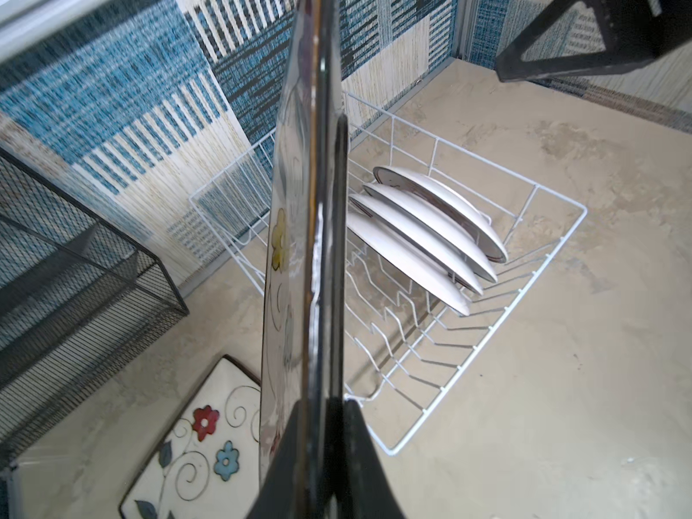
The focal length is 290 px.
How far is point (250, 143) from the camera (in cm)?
49.8
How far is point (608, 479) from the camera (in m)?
0.30
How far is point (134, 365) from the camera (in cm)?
48.4
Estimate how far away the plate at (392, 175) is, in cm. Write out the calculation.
Physical size: about 14.9 cm
Opposite edges: (387, 166), (504, 248)
Size in pixels = sqrt((504 - 387)^2 + (248 - 166)^2) = 143 px
Distance from the camera = focal length * physical size / size in pixels = 290 * 14.9 / 143 = 30.2 cm
